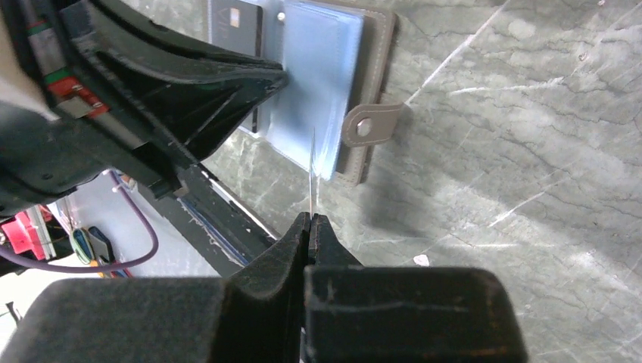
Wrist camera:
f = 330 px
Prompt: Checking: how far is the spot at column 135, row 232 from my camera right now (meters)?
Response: roughly 0.529 m

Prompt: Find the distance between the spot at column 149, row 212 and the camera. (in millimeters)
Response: roughly 459 mm

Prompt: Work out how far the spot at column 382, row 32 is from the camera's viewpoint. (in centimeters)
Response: roughly 16.7 cm

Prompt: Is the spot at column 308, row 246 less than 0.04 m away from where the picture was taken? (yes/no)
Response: no

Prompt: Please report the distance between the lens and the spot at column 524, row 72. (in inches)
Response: roughly 5.5 in

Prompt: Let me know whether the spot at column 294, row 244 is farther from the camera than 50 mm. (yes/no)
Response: yes

